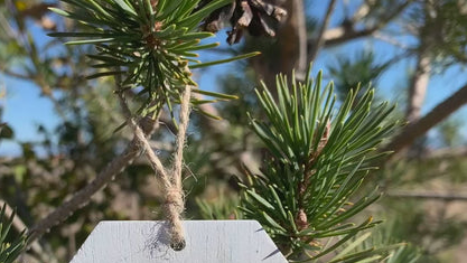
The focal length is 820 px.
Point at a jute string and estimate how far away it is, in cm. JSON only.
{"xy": [173, 175], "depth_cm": 26.4}
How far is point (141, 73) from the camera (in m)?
0.25
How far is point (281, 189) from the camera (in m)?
0.27
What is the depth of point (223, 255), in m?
0.27
